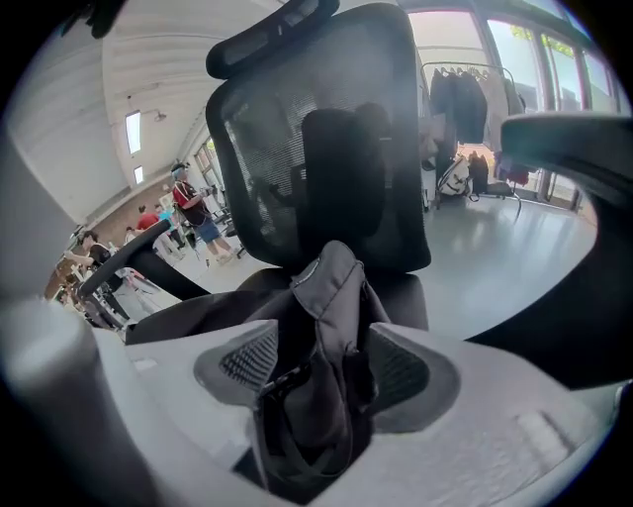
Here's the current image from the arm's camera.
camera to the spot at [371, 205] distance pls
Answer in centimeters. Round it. 24 cm.
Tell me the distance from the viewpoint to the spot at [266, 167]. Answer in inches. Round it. 12 in.
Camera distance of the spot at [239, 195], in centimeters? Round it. 36 cm.
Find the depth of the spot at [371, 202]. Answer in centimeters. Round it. 24 cm.
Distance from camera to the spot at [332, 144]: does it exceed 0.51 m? Nope.
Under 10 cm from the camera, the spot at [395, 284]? Nope.
